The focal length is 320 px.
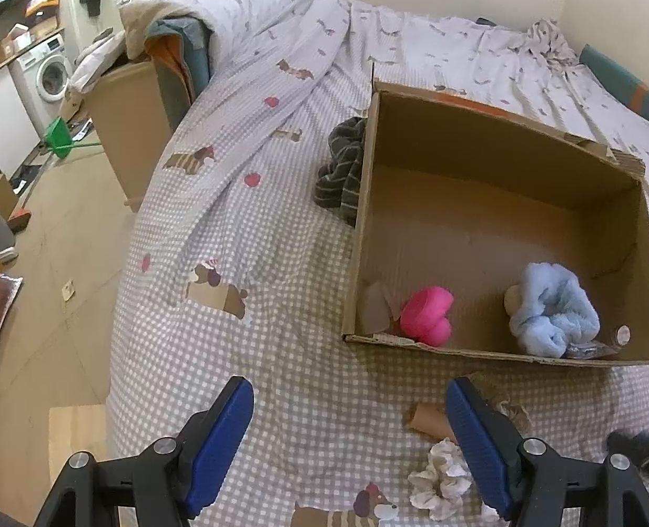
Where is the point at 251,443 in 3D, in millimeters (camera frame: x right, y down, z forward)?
(-56, 130, 208)

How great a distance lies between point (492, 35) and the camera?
3.335 feet

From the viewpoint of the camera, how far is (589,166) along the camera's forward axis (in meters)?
0.219

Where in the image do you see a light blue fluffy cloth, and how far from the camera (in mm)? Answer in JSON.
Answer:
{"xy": [552, 312], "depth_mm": 225}

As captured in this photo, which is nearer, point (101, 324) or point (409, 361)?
point (409, 361)

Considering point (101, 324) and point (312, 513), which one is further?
point (101, 324)

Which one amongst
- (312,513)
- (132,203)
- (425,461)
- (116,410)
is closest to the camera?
(312,513)

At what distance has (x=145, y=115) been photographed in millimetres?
661

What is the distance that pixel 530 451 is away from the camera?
5.8 cm

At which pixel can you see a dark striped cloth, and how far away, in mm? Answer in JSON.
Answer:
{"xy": [343, 170], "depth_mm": 333}

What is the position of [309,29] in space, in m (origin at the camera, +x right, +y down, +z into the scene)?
(-0.048, -0.575, 0.640)

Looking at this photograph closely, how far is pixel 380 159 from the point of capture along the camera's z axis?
30.6 cm

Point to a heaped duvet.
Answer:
(227,5)

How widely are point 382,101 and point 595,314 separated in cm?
24.5

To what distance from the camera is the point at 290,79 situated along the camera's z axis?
50.7 centimetres

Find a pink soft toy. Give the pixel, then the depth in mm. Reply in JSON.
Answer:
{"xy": [427, 314], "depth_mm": 235}

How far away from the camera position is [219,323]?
261 mm

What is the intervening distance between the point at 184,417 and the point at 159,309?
0.110m

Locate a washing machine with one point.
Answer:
(53, 75)

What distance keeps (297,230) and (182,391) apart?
0.192 m

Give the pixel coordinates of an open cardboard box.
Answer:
(631, 250)

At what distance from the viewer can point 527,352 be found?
0.213 meters

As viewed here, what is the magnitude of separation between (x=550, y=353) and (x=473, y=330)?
0.246ft
